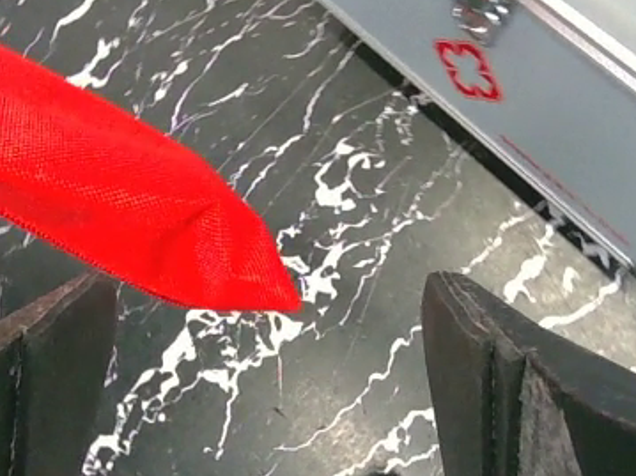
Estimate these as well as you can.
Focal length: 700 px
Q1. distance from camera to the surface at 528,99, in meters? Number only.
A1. 0.290

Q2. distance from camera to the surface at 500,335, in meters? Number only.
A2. 0.103

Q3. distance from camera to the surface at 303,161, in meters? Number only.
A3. 0.425

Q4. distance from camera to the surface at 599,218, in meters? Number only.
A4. 0.314

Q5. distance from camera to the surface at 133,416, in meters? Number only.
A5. 0.439

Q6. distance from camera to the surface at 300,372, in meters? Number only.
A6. 0.414

